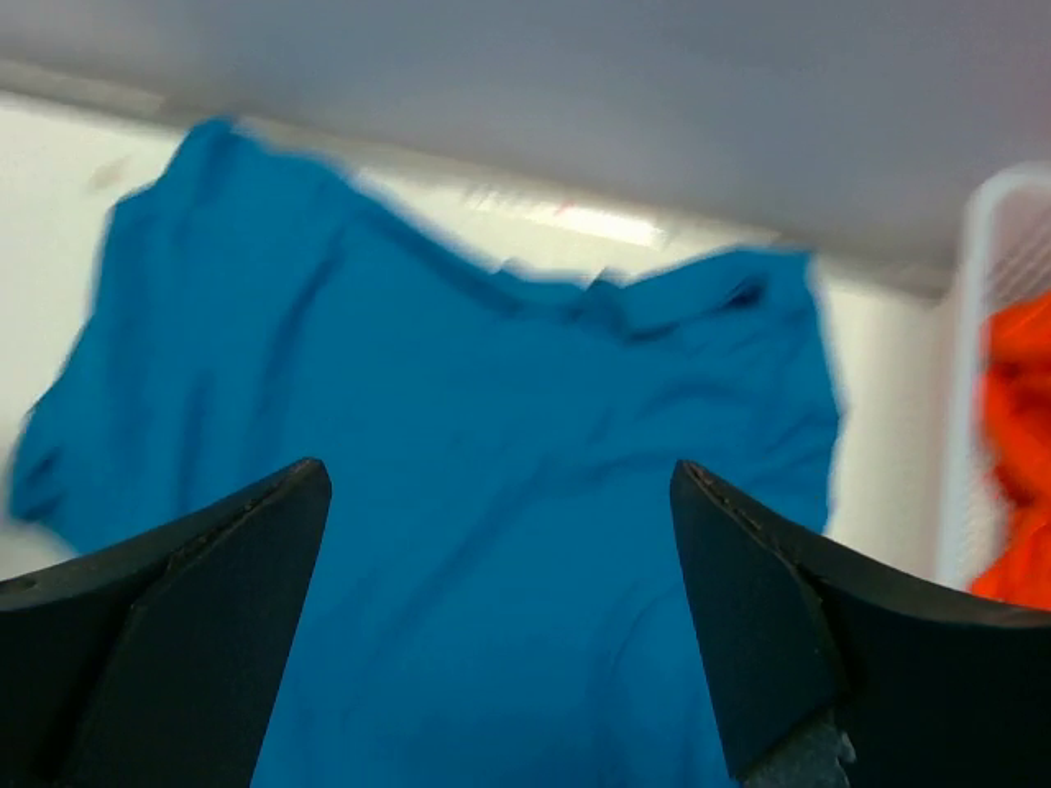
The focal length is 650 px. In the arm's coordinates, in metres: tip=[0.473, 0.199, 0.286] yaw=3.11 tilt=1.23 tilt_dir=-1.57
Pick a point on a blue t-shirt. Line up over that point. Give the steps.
Blue t-shirt: at (493, 378)
Spot straight below the gripper: (546, 573)
Gap right in the image: about -0.035 m
Gap up in the image: about 0.128 m
Image right, in the arm's axes = (cos(yaw), sin(yaw)) = (cos(3.11), sin(3.11)) = (-1.000, 0.032)
Image up, in the arm's axes = (-sin(yaw), cos(yaw)) = (-0.032, -1.000)
Move = gap right * image right + gap up * image up = -0.035 * (-1.000, 0.032) + 0.128 * (-0.032, -1.000) = (0.031, -0.129) m
Goal = tip + move = (0.473, 0.199) + (0.031, -0.129) = (0.504, 0.070) m
Length of the move = sqrt(0.031^2 + (-0.129)^2) = 0.133 m
Lined up before moving (within 0.02 m)? 0.133 >= 0.02, so no
